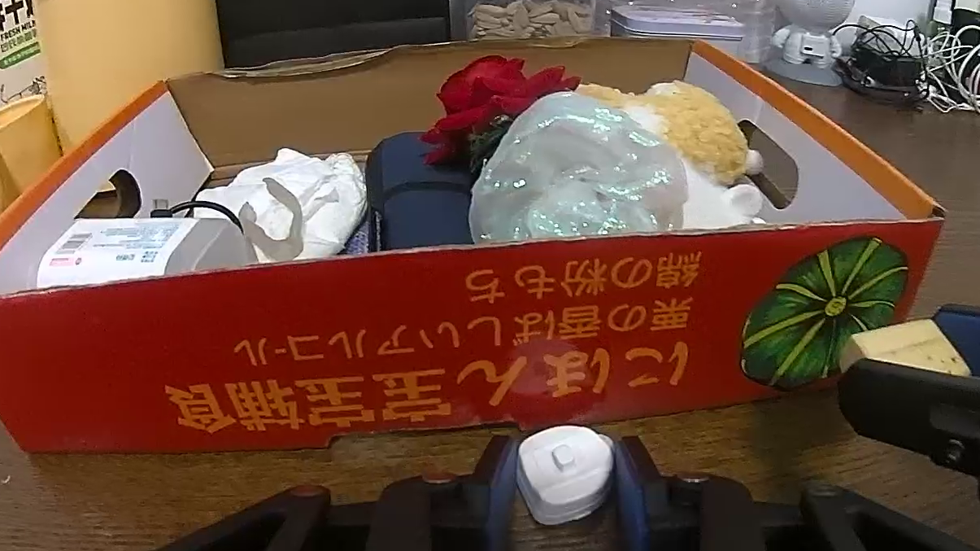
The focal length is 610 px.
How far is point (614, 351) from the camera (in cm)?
16.6
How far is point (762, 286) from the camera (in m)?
0.161
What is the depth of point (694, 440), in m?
0.183
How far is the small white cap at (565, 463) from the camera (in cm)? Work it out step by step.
Physical span ≈ 2.6 cm
Edge pixels: (565, 426), (565, 523)
Span in the image = 523 − 426 = 97 px
Depth = focal length × physical span / span in the image = 610 × 2.6 / 97 = 16.4 cm
